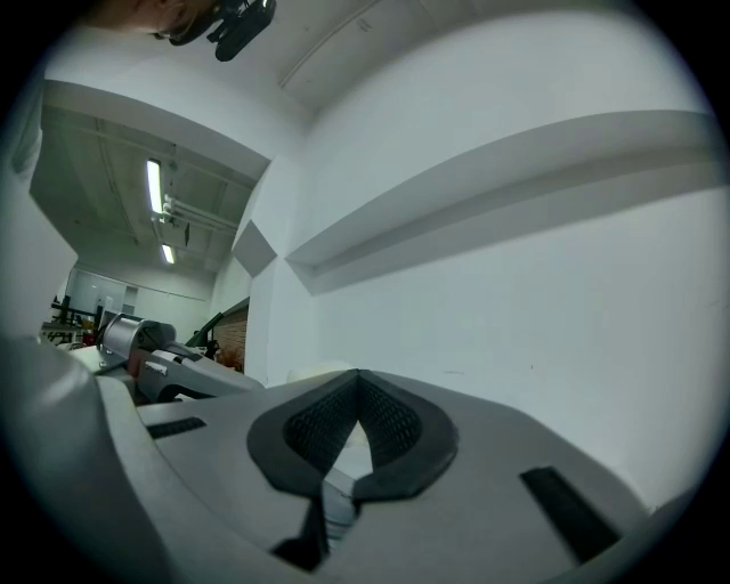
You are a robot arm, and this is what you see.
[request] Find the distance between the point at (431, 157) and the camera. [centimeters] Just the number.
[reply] 32.8
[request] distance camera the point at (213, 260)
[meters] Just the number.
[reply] 3.488
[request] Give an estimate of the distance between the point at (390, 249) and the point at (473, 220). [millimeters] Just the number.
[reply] 264
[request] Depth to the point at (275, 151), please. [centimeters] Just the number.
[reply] 88.1
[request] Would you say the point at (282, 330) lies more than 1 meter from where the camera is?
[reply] nope
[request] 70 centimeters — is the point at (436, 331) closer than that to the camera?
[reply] yep
